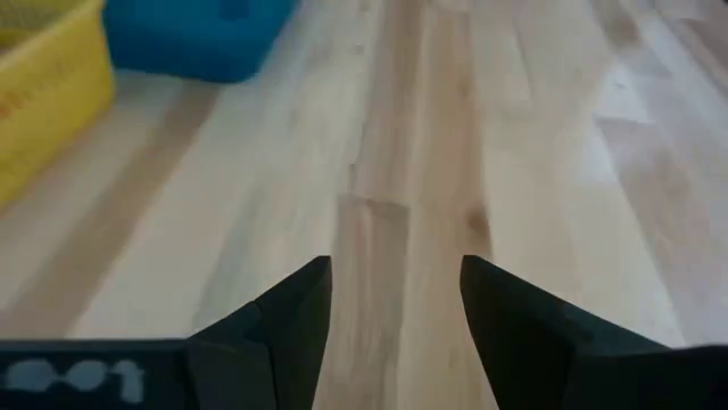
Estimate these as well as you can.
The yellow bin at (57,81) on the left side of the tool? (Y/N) Y
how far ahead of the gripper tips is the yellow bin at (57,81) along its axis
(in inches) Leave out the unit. 3.7
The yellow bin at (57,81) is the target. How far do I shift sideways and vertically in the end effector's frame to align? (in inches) left: 6.4, up: 2.1
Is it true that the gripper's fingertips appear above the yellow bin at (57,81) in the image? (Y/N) N
